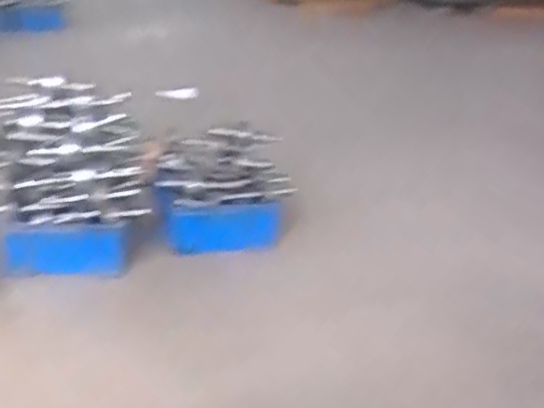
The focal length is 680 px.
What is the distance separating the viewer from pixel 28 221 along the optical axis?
63.12 inches

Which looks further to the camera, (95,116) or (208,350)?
(208,350)

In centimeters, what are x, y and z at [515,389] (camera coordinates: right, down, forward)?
(50.5, 38.5, 145.0)

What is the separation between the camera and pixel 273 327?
2008 millimetres

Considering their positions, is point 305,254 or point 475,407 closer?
point 475,407

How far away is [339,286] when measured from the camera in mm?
1807

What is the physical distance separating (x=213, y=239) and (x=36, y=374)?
640 mm

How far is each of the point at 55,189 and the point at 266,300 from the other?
27.40 inches

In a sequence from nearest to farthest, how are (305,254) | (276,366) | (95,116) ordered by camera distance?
1. (95,116)
2. (305,254)
3. (276,366)

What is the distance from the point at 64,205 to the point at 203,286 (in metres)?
0.503

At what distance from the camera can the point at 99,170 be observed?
159.2 cm

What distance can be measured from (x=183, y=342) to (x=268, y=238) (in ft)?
1.548

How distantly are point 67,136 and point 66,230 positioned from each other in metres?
0.246

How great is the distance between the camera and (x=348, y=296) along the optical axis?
5.900 ft

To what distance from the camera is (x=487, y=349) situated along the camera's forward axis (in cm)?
147.0

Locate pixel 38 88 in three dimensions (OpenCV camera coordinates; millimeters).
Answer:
(-572, -283, 1651)

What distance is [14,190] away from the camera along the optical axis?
1.563 metres

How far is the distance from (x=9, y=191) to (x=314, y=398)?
107.0 centimetres

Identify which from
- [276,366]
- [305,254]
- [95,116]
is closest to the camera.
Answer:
[95,116]

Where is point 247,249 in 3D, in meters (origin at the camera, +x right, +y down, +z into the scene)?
(-0.067, 0.124, 1.863)

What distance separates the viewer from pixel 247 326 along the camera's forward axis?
2.032m

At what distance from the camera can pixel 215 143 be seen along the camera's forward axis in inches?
71.67
